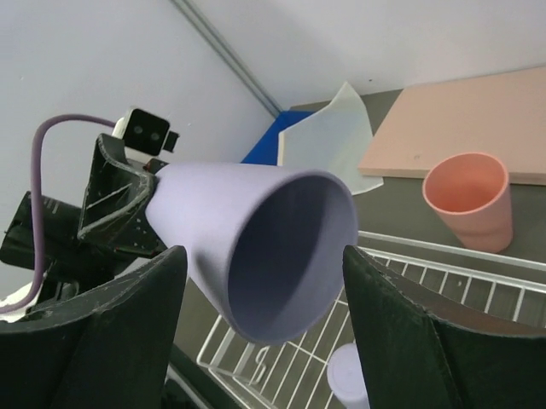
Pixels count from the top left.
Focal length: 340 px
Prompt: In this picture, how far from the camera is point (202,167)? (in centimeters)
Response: 20 cm

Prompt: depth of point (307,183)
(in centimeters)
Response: 18 cm

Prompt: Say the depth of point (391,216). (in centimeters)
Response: 56 cm

